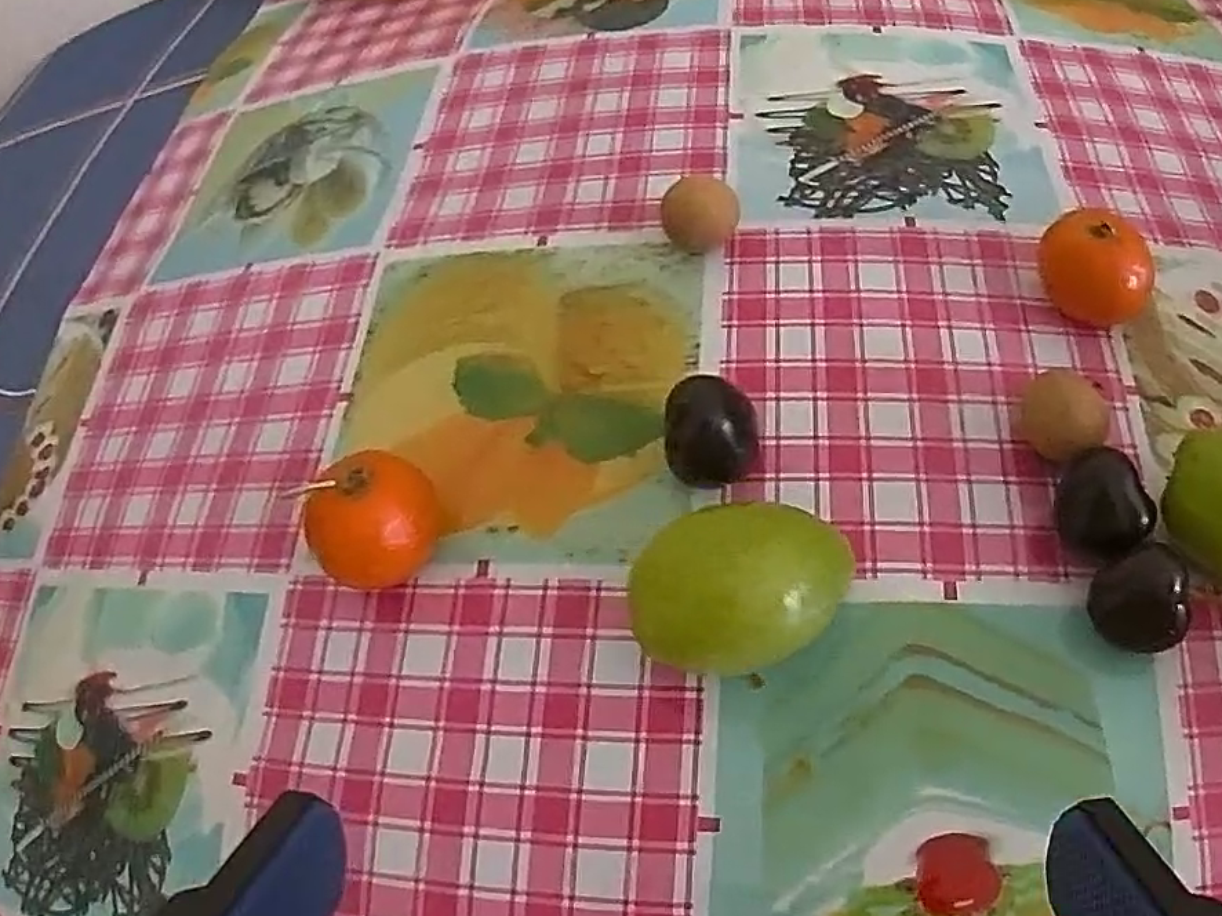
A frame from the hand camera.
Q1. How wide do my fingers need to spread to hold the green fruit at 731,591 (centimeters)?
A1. Approximately 5.1 cm.

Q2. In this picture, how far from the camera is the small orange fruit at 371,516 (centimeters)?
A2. Approximately 20.7 cm.

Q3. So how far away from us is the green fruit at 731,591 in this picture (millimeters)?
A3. Approximately 186 mm.

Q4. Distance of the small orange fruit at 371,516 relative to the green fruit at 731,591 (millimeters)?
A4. Approximately 95 mm.

